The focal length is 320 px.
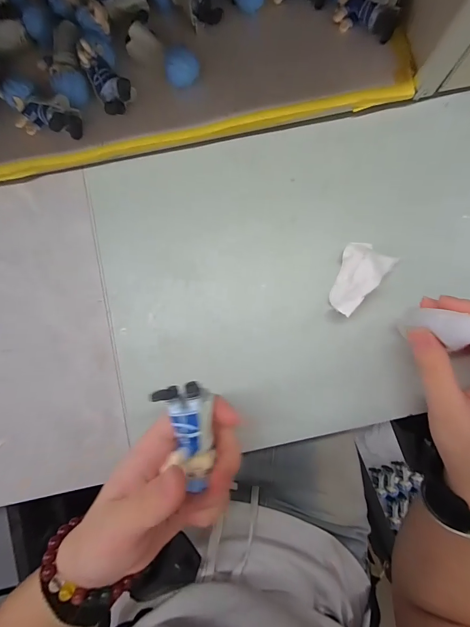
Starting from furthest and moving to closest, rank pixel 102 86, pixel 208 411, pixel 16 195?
pixel 16 195, pixel 102 86, pixel 208 411

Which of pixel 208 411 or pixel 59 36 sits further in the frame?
pixel 59 36

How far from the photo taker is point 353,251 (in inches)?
9.80

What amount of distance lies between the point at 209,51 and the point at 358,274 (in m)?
0.228

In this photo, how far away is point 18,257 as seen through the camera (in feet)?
0.883

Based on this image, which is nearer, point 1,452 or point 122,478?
point 122,478

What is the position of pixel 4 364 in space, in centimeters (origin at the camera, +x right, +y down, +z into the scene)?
(-18.8, 4.2, 26.4)

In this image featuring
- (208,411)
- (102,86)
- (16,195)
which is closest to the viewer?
(208,411)

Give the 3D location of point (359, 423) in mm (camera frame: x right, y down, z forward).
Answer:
(97, 85, 246)

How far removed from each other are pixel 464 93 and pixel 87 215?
1.109ft

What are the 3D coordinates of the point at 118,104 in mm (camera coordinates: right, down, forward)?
(-92, -166, 251)

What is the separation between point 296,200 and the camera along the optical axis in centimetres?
28.7

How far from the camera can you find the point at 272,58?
0.274 m

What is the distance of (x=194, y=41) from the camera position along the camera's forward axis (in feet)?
0.873

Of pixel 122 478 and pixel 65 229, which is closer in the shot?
pixel 122 478

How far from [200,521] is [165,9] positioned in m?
0.387

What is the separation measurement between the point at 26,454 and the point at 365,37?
432mm

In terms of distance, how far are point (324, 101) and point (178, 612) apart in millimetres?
444

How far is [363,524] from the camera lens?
41.6 centimetres

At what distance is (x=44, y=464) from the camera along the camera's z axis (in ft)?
0.818

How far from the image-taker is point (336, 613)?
12.99 inches

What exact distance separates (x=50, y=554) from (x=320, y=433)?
200 mm

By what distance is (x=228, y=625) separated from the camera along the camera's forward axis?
0.246 meters
